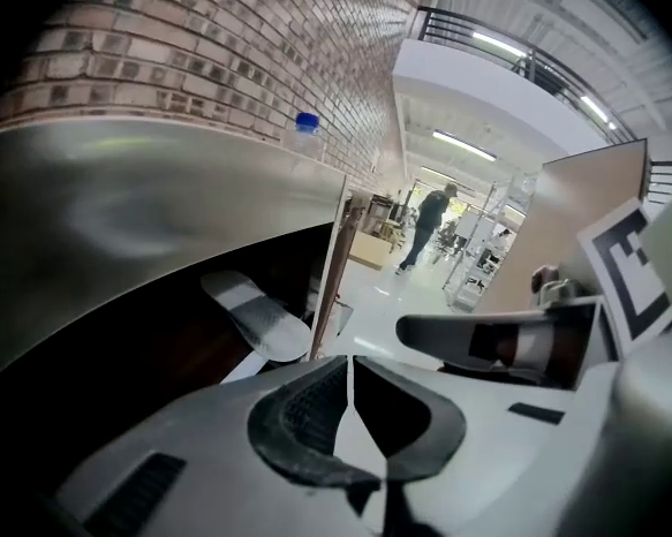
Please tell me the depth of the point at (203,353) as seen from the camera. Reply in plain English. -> 0.245 meters.
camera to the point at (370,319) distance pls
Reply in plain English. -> It's about 1.620 meters away.
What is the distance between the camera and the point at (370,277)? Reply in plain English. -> 2.422 meters from the camera.
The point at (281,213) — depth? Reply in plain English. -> Approximately 0.155 meters.
